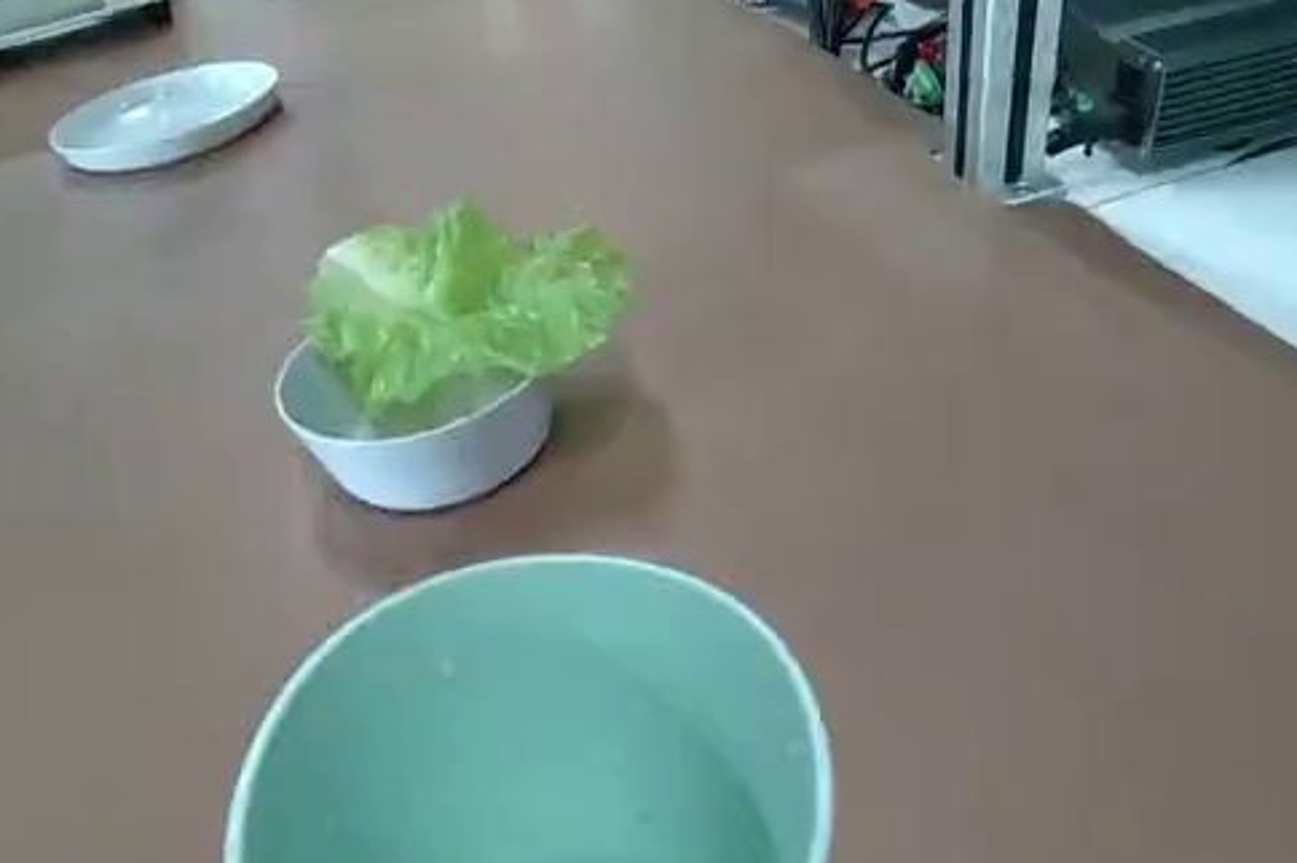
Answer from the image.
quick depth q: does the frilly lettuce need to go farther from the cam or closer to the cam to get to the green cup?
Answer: Closer
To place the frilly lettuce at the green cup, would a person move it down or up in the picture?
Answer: Down
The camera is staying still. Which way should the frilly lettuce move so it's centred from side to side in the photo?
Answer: Right
